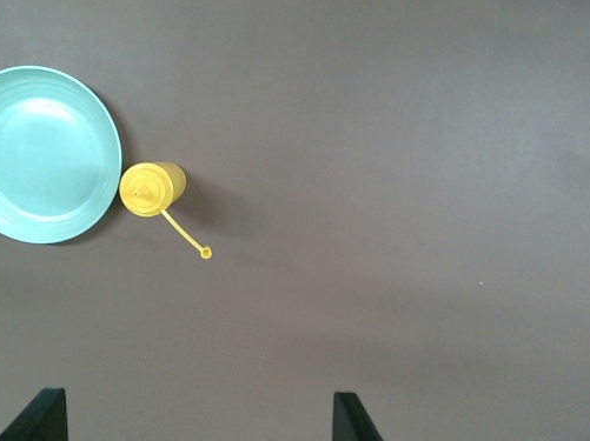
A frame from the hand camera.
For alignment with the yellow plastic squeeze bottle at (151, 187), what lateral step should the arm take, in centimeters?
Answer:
Roughly 5.8 centimeters left for the yellow plastic squeeze bottle at (151, 187).
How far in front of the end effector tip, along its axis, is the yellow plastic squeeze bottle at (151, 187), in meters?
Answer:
0.239 meters or so.
